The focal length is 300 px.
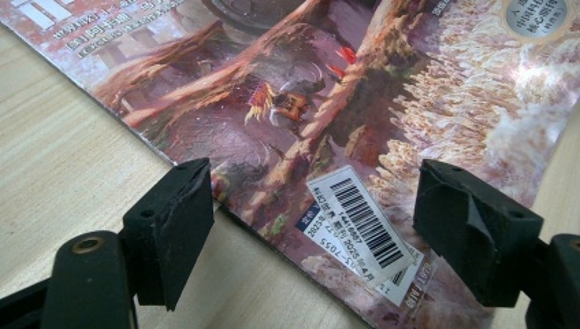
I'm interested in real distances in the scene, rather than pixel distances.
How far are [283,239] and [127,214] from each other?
0.049 metres

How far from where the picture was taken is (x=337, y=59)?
0.141 m

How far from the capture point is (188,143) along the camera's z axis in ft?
0.365

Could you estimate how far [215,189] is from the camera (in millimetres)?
103

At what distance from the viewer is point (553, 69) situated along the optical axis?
0.493ft

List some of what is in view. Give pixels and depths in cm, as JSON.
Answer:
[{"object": "white sticker", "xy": [363, 222], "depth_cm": 10.2}]

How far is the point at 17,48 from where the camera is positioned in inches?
5.46

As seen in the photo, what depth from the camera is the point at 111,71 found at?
0.414 feet

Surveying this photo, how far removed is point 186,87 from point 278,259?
0.261 ft

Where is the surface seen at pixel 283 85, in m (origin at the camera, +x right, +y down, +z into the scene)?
(-0.003, -0.034, 0.129)

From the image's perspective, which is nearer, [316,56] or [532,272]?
[532,272]

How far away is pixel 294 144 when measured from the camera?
4.52 inches

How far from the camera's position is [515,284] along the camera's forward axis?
65mm

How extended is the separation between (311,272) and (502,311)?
2.32 inches

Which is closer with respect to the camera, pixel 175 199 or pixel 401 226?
pixel 175 199

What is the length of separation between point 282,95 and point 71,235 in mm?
92

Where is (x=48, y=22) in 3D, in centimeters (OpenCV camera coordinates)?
(-11.4, -6.7, 13.9)

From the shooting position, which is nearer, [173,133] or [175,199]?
[175,199]
